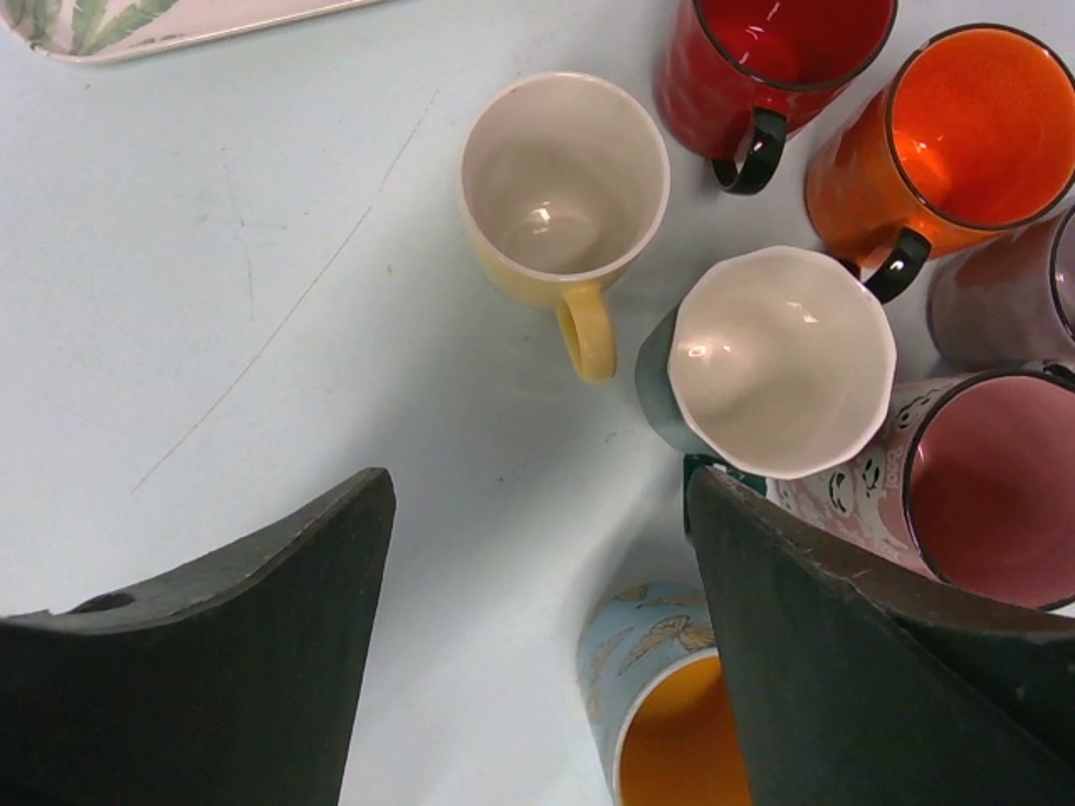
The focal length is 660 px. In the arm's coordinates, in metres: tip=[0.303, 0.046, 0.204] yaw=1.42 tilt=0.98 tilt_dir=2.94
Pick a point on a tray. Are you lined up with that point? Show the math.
Tray: pixel (61, 29)
Going straight down, the gripper lands at: (517, 473)
Offset right in the picture ≈ -0.233 m
Offset up in the picture ≈ 0.228 m
Picture right, in the arm's axes = (cos(yaw), sin(yaw)) = (cos(1.42), sin(1.42)) = (0.150, 0.989)
Picture up, in the arm's axes = (-sin(yaw), cos(yaw)) = (-0.989, 0.150)
Move = offset right × picture right + offset up × picture up = -0.233 × (0.150, 0.989) + 0.228 × (-0.989, 0.150) = (-0.260, -0.196) m
New position = tip + move = (0.303, 0.046) + (-0.260, -0.196) = (0.043, -0.150) m
Distance to move = √((-0.260)² + (-0.196)²) = 0.326 m
Lined up (within 0.02 m)? 0.326 ≥ 0.02, so no
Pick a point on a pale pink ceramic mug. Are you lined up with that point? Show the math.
Pale pink ceramic mug: pixel (958, 494)
Going straight down, the gripper lands at: (517, 473)
Offset right in the picture ≈ 0.209 m
Offset up in the picture ≈ -0.011 m
Picture right, in the arm's axes = (cos(yaw), sin(yaw)) = (cos(1.42), sin(1.42)) = (0.150, 0.989)
Picture up, in the arm's axes = (-sin(yaw), cos(yaw)) = (-0.989, 0.150)
Move = offset right × picture right + offset up × picture up = 0.209 × (0.150, 0.989) + (-0.011) × (-0.989, 0.150) = (0.042, 0.205) m
New position = tip + move = (0.303, 0.046) + (0.042, 0.205) = (0.345, 0.251) m
Distance to move = √(0.042² + 0.205²) = 0.209 m
Lined up (within 0.02 m)? 0.209 ≥ 0.02, so no
